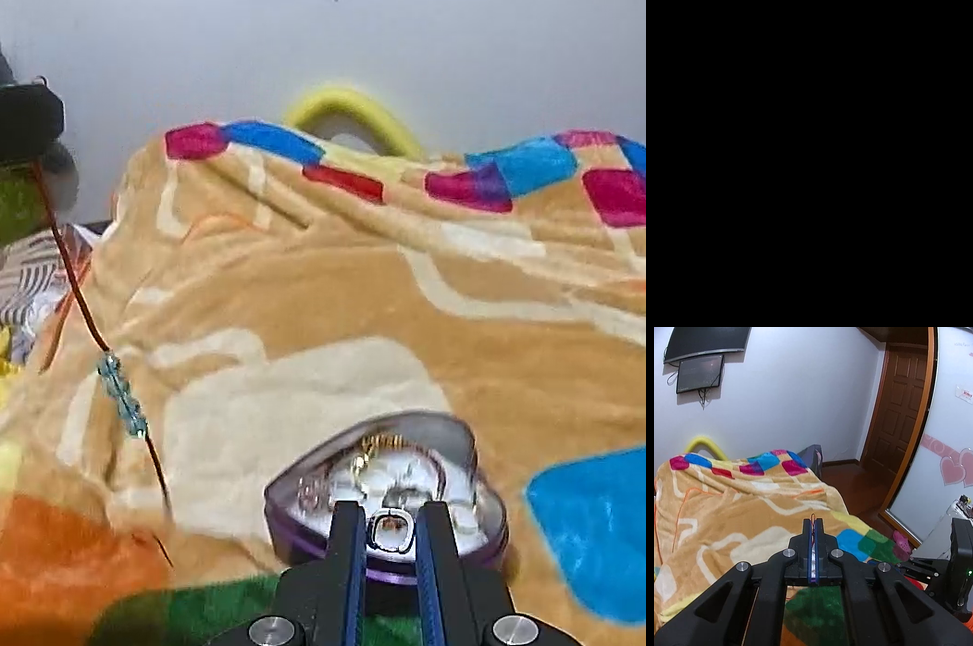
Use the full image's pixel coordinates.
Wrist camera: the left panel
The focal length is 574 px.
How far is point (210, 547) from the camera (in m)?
0.254
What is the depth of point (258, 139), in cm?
72.5
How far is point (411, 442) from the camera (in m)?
0.276
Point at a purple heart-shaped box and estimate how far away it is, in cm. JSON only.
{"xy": [464, 453], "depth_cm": 25.7}
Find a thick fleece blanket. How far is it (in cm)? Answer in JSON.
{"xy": [584, 343], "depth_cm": 34.6}
